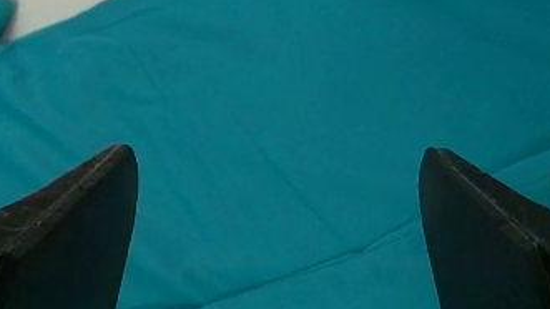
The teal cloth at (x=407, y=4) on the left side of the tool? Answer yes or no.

No.

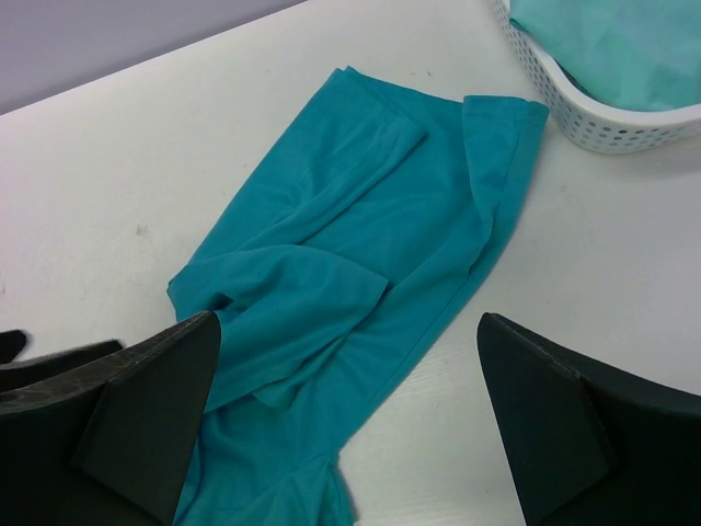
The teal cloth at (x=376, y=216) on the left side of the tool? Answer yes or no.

No.

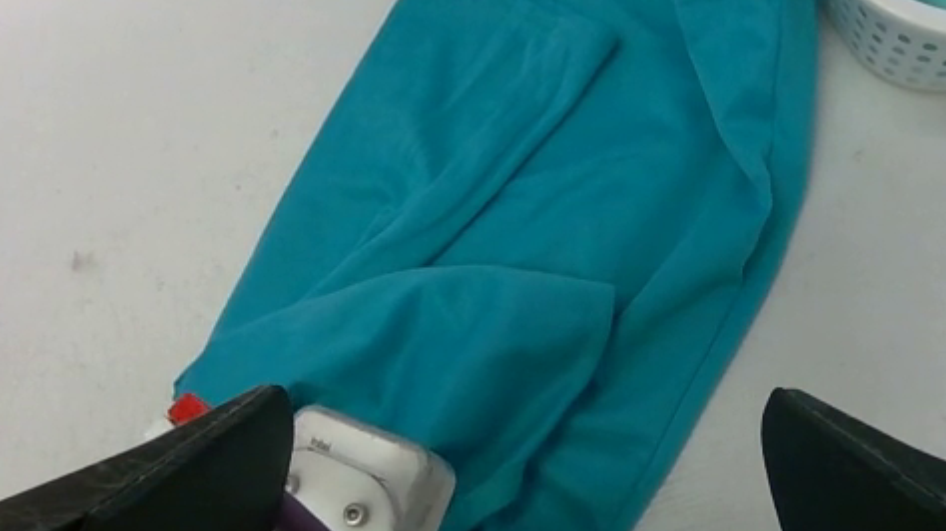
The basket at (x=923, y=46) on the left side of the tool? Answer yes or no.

No.

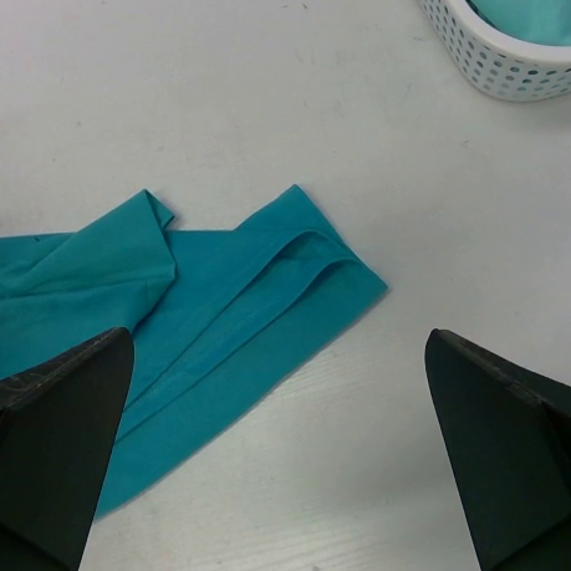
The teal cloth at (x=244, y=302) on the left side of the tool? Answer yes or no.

Yes.

